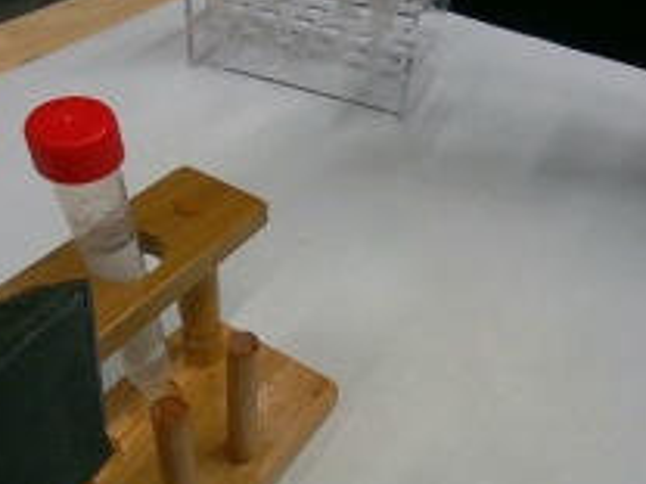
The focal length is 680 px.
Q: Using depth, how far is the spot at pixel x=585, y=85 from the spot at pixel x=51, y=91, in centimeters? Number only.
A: 36.7
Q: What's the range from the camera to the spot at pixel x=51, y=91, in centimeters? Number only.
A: 43.2
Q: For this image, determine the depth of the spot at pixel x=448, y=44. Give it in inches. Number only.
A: 21.0
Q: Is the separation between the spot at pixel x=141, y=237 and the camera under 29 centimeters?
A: yep
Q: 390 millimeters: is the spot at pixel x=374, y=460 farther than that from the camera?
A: nope
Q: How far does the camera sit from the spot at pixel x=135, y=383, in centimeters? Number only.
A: 22.6
